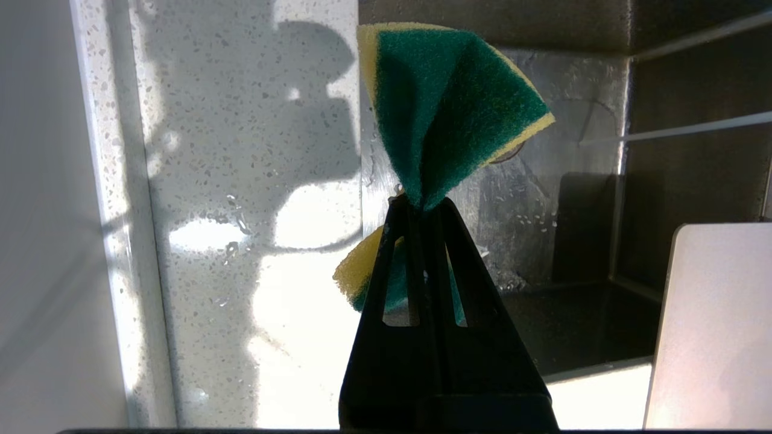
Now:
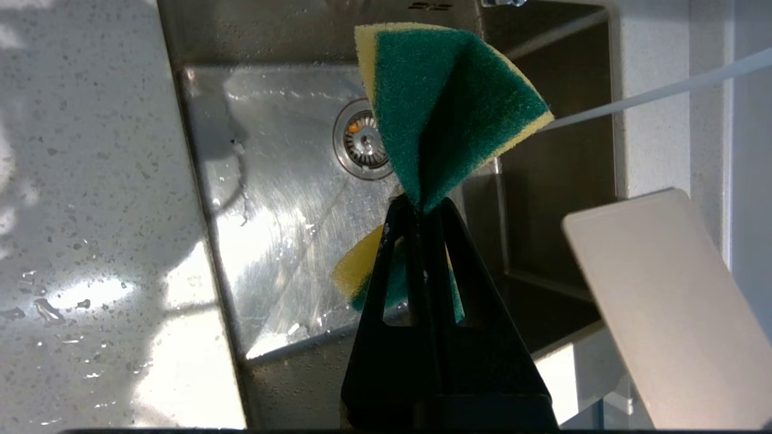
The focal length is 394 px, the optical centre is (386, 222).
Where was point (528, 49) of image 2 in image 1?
[684, 44]
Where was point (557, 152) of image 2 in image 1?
[695, 158]
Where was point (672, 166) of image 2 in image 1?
out of view
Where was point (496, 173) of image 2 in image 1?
[617, 174]
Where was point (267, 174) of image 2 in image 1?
hidden
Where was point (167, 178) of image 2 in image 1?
[343, 130]
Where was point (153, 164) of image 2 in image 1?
[335, 117]
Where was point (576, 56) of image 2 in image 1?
[741, 55]
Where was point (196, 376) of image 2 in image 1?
[338, 301]
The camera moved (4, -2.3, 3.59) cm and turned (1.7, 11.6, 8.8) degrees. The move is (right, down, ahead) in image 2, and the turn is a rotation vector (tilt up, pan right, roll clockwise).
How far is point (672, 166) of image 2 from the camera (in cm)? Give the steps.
Same point in image 1: out of view, so can't triangulate
Depth by eye ≈ 53.9 cm
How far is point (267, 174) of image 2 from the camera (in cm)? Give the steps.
Same point in image 1: hidden, so can't triangulate
Depth by eye ≈ 48.0 cm
